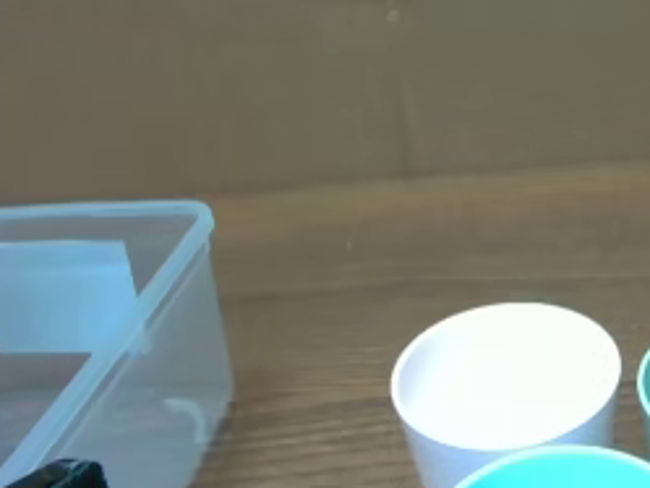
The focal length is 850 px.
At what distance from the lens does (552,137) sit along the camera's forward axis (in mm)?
597

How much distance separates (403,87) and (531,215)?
0.14m

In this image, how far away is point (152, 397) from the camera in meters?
0.37

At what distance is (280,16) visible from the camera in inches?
23.75

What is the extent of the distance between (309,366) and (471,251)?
0.13 m

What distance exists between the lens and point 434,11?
0.57 meters

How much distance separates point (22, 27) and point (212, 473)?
0.40m

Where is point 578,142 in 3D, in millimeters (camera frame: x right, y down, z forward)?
(184, -74, 593)

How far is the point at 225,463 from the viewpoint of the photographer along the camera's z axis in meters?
0.40

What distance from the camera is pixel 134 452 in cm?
35.3

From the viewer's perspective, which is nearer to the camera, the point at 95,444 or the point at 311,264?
the point at 95,444

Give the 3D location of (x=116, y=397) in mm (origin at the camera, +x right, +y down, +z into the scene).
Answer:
(-74, 56, 337)

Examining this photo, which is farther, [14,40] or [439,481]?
[14,40]

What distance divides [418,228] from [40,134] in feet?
1.02

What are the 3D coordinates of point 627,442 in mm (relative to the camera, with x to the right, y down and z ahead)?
(129, 85, 349)

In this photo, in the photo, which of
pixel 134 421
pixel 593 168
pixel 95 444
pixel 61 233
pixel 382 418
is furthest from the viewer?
pixel 593 168

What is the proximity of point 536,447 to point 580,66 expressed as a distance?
391mm

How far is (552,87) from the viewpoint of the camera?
1.899 feet

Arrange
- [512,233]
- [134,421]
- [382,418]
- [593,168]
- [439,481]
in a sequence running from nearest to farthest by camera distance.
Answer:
1. [439,481]
2. [134,421]
3. [382,418]
4. [512,233]
5. [593,168]

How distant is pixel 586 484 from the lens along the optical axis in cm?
23.8

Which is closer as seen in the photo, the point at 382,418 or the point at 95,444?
the point at 95,444

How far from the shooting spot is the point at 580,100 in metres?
0.58

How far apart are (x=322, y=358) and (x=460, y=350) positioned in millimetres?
154
